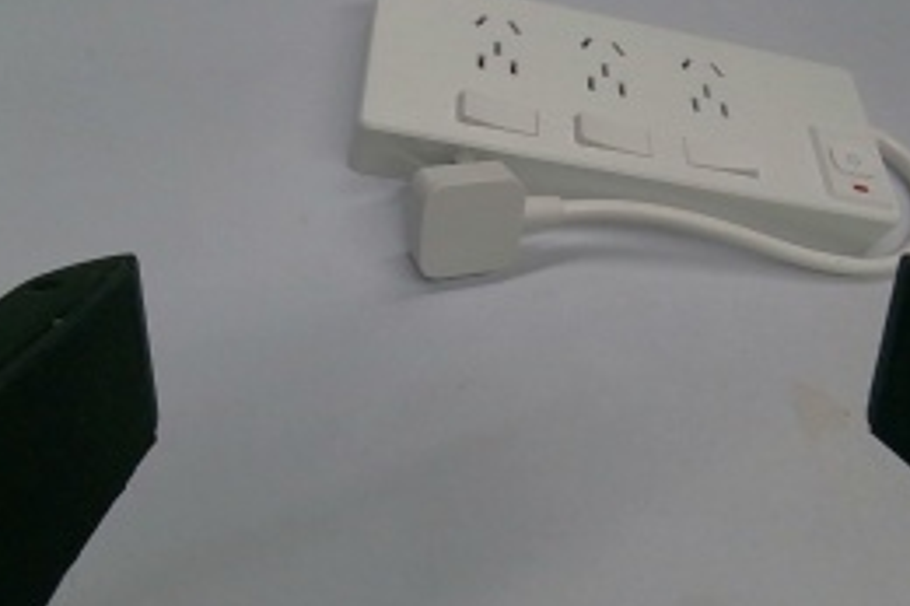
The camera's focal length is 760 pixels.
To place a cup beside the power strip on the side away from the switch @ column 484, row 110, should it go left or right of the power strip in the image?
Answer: Right
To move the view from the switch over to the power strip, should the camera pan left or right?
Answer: Right
